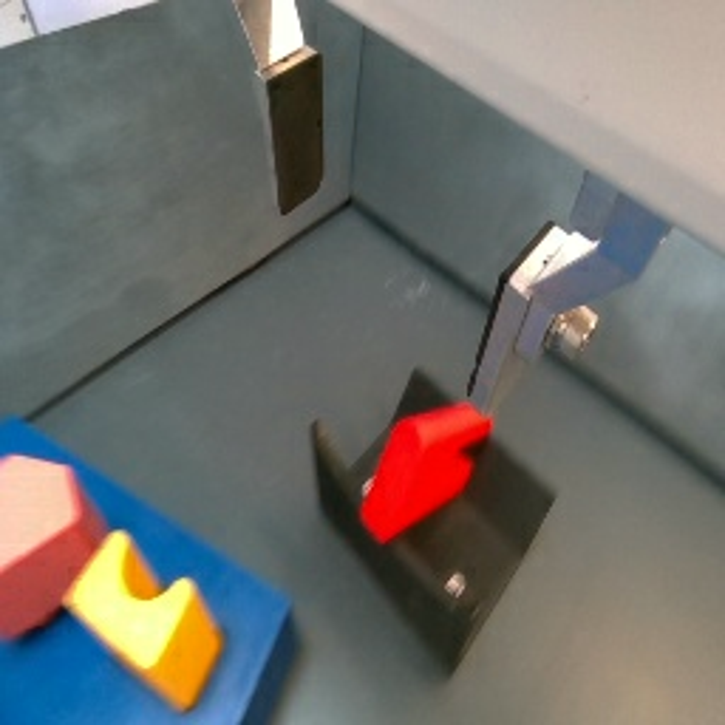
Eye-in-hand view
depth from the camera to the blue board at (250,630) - 230 millimetres
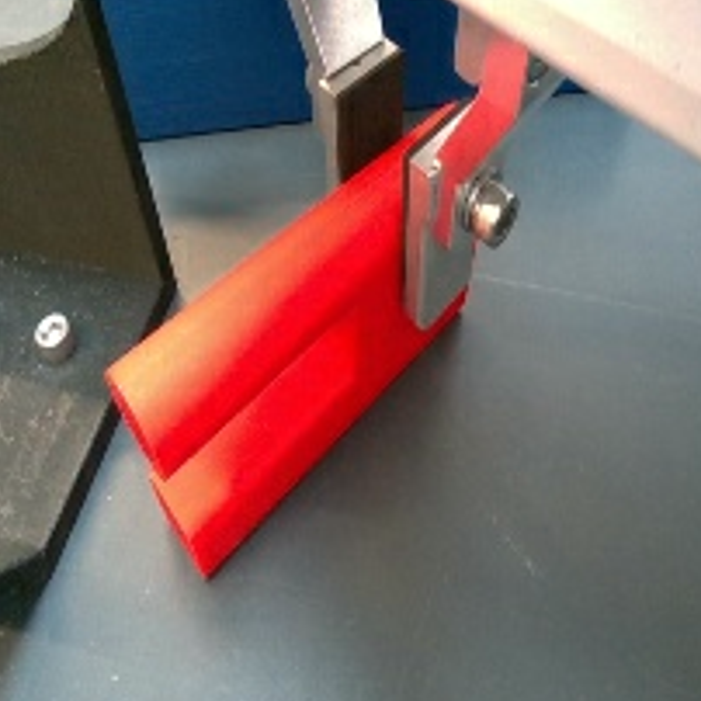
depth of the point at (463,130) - 117 millimetres
